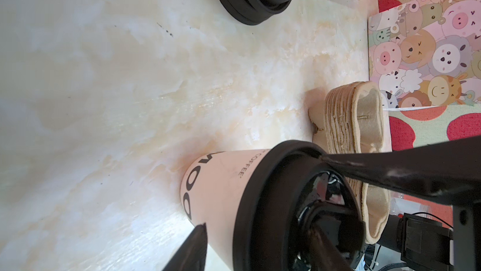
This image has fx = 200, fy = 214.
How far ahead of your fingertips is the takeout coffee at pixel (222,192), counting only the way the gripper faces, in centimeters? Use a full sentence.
Only counting the approach direction, the takeout coffee at pixel (222,192) is forward of the fingertip plane by 2.9 centimeters.
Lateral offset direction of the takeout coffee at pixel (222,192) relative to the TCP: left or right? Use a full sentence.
From the hand's current position, the takeout coffee at pixel (222,192) is to the left.
